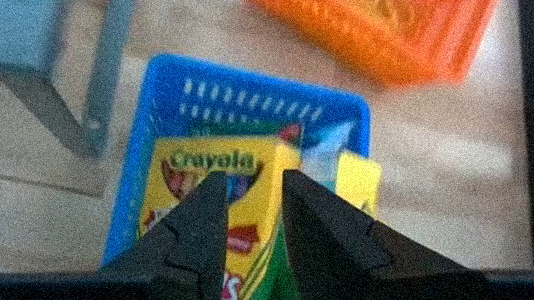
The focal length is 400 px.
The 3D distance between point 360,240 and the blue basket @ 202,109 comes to 156 mm.
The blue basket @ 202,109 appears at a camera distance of 213 mm.
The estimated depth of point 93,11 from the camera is 236 mm.
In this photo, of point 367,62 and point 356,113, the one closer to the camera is point 356,113.
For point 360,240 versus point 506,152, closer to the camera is point 360,240.
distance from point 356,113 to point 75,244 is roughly 166 mm
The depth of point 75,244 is 210 mm.
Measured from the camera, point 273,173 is 178 mm away.
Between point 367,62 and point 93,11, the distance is 180 mm.
